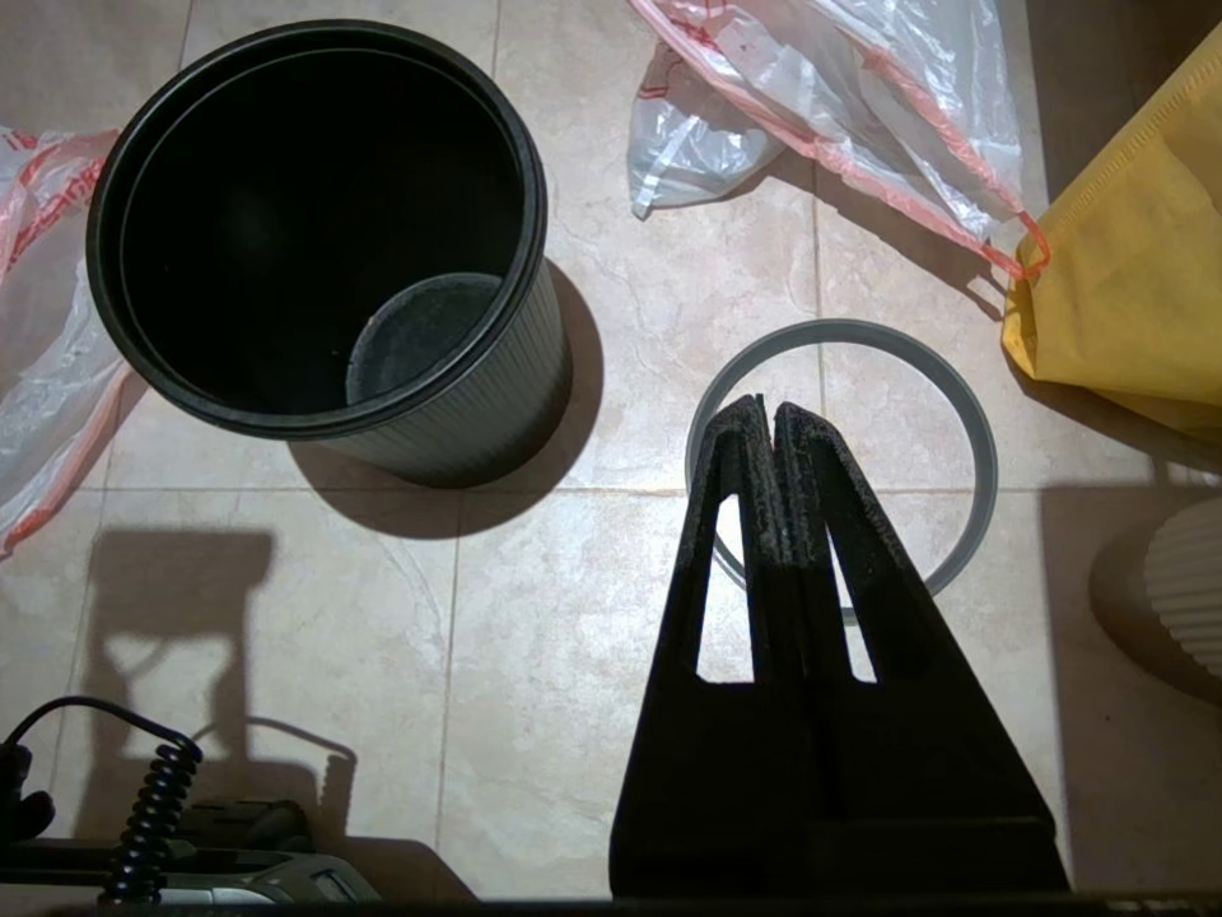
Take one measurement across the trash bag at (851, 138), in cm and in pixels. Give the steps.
True size ≈ 31.9 cm
Edge pixels: (630, 138), (1017, 138)
Size in pixels = 1017 − 630 = 387 px
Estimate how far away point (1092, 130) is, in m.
0.726
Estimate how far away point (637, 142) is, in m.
0.710
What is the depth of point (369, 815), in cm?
61.5
